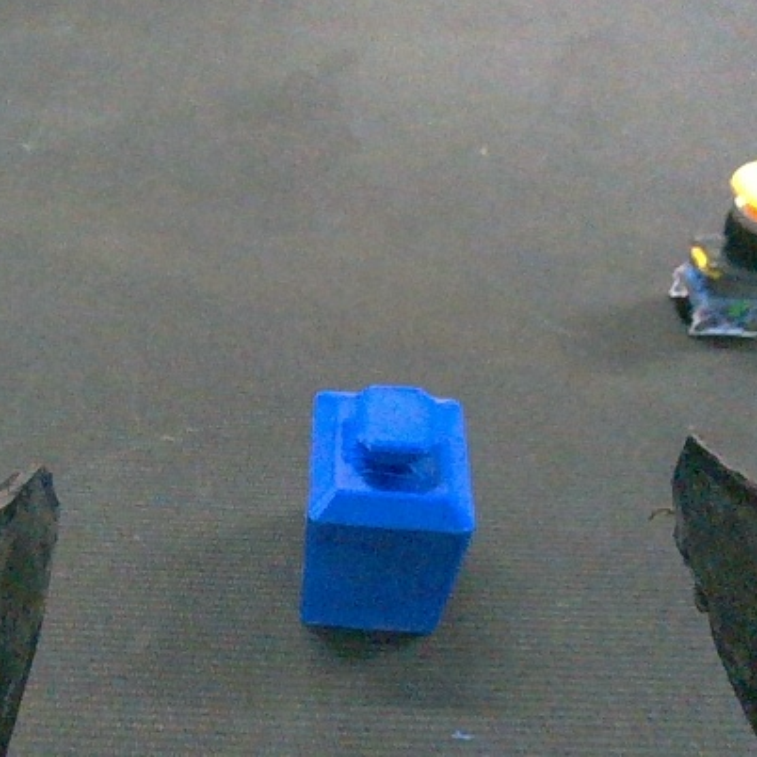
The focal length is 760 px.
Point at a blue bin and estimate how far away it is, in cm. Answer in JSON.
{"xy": [388, 530], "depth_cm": 20.4}
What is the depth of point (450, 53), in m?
0.58
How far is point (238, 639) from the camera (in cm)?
24.8
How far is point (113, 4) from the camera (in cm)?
62.6
